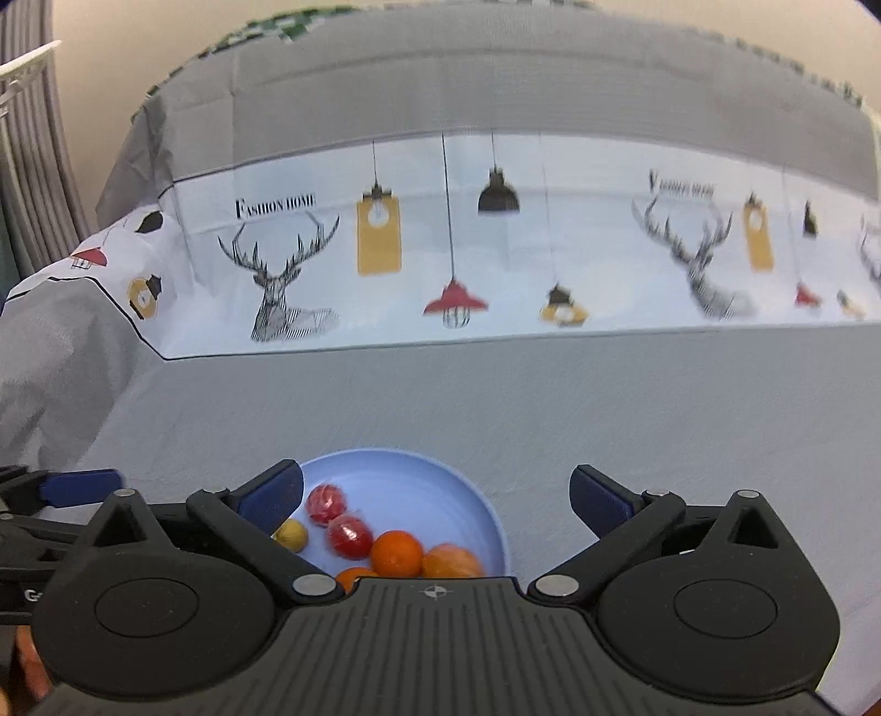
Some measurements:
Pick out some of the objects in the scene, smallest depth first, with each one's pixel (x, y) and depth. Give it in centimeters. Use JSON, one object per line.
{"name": "orange fruit", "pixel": [447, 560], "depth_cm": 23.7}
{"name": "orange fruit", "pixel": [394, 553], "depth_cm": 24.4}
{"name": "red fruit", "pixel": [348, 535], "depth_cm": 26.2}
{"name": "yellow-green fruit", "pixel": [293, 535], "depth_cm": 26.6}
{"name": "red fruit", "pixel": [325, 503], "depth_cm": 28.4}
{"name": "blue plate", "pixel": [424, 497], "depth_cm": 30.4}

